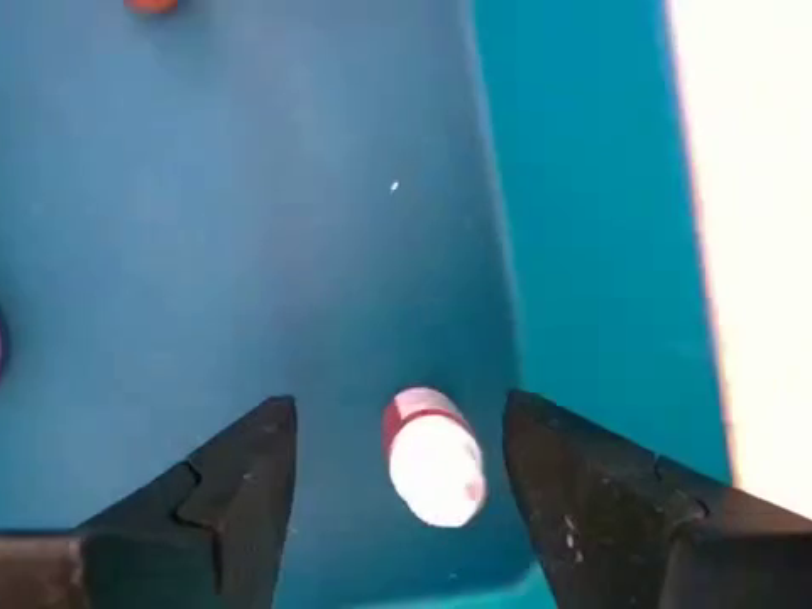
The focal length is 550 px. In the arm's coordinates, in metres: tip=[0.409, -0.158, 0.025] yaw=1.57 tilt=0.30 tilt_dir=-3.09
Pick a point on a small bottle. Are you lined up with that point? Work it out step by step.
Small bottle: at (432, 447)
Spot straight below the gripper: (387, 380)
Offset right in the picture ≈ 0.005 m
Offset up in the picture ≈ -0.006 m
Picture right, in the arm's axes = (cos(yaw), sin(yaw)) = (cos(1.57), sin(1.57)) = (0.001, 1.000)
Picture up, in the arm's axes = (-sin(yaw), cos(yaw)) = (-1.000, 0.001)
Move = offset right · picture right + offset up · picture up = 0.005 · (0.001, 1.000) + (-0.006) · (-1.000, 0.001) = (0.006, 0.005) m
Goal = tip + move = (0.409, -0.158) + (0.006, 0.005) = (0.415, -0.153) m
Distance to move = √(0.006² + 0.005²) = 0.008 m
Lined up (within 0.02 m)? 0.008 < 0.02, so yes
